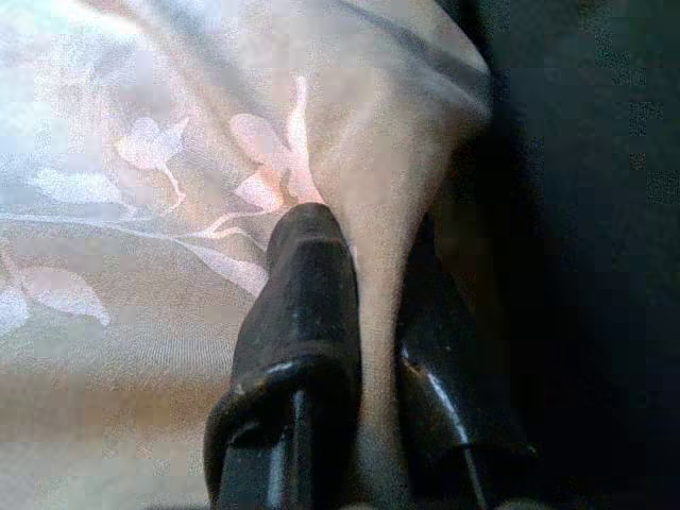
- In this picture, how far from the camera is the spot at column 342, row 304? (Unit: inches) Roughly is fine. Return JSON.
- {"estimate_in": 2}
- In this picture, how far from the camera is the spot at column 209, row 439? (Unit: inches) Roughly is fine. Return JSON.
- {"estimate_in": 2}
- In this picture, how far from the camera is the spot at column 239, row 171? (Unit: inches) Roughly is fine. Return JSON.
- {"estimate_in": 4}
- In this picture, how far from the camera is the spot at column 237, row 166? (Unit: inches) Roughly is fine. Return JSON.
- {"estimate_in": 4}
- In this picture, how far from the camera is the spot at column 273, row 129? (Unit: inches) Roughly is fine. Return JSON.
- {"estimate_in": 4}
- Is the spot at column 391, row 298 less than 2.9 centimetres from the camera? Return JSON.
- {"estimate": false}
